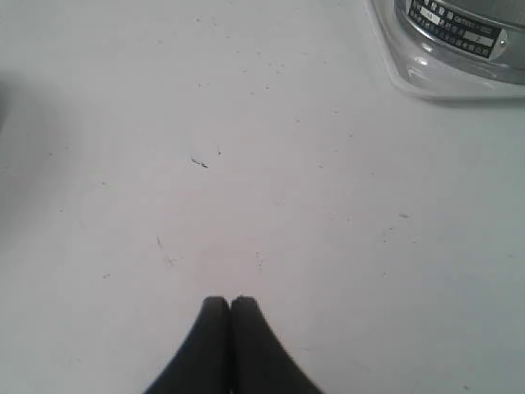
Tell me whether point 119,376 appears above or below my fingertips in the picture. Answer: Below
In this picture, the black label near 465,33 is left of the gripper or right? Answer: Right
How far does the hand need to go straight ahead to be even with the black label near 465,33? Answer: Roughly 270 millimetres
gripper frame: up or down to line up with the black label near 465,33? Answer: Up
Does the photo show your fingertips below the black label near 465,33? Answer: Yes
